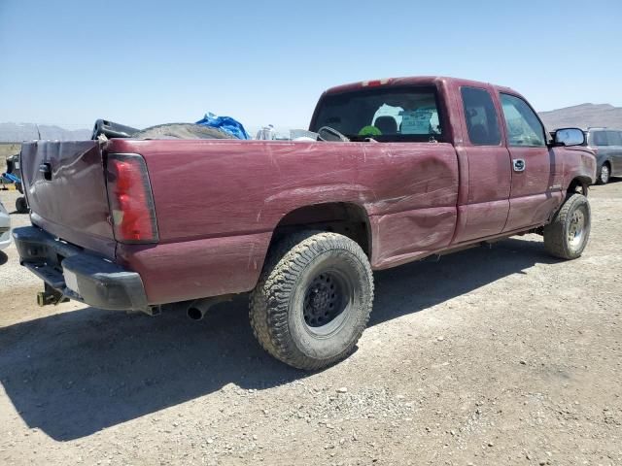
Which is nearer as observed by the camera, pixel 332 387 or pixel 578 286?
pixel 332 387

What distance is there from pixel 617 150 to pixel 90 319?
16100 mm

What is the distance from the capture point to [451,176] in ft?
12.2

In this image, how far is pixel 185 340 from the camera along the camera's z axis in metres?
3.49

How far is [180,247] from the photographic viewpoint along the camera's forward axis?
2346 millimetres

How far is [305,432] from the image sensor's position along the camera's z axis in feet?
7.93

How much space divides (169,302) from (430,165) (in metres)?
2.15

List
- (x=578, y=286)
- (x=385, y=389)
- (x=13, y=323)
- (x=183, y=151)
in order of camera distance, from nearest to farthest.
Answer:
(x=183, y=151), (x=385, y=389), (x=13, y=323), (x=578, y=286)

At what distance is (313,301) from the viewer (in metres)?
3.08

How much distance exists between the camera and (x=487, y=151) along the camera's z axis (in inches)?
162

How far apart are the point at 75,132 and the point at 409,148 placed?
2521mm

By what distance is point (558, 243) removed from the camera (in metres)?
5.52

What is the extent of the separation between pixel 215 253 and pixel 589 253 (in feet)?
17.6

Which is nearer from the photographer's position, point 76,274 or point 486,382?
point 76,274

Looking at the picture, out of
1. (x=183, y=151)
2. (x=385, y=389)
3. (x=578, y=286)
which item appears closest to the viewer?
(x=183, y=151)

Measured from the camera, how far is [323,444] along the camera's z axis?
232 cm

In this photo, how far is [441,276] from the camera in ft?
16.6

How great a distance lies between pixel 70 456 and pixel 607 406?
283 cm

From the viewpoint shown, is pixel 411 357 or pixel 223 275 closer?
pixel 223 275

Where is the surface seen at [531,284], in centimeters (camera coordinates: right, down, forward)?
(224, 53, 477)

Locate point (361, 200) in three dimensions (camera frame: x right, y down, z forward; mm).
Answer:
(330, -215, 3090)

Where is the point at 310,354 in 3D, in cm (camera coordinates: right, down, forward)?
(0, 75, 289)

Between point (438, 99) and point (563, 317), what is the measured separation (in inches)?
82.4
